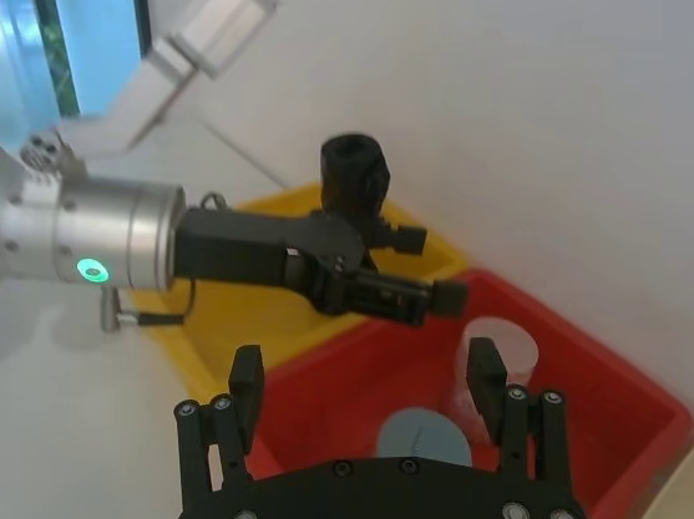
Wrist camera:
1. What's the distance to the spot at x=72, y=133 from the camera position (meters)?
0.222 meters
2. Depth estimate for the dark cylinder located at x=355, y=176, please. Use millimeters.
342 millimeters
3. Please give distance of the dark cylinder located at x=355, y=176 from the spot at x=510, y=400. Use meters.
0.223 meters
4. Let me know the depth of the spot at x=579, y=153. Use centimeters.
32.8 centimeters
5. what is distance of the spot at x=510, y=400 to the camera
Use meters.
0.148 meters
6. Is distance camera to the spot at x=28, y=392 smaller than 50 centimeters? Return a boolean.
true
